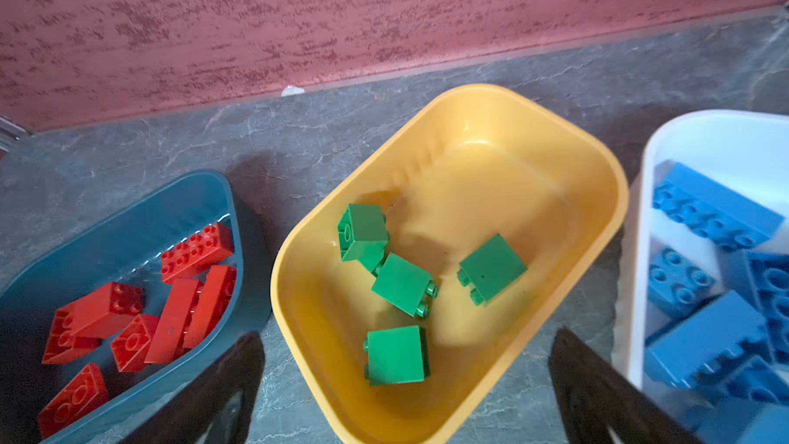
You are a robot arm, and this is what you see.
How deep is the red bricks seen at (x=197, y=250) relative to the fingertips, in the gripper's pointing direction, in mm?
173
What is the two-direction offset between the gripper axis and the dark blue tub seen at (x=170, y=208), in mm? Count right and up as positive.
-234, -71
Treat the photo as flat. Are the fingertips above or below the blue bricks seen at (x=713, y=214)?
Below
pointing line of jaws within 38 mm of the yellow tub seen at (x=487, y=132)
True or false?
False
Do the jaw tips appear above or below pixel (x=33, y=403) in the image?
Above
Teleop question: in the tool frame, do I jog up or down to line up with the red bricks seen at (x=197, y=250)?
down
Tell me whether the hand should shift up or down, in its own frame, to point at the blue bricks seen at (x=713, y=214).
down
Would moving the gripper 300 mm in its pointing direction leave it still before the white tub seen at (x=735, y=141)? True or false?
False
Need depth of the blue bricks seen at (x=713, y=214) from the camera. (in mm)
205
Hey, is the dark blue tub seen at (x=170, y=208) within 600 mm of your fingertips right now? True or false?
True
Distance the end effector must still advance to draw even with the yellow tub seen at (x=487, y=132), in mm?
214
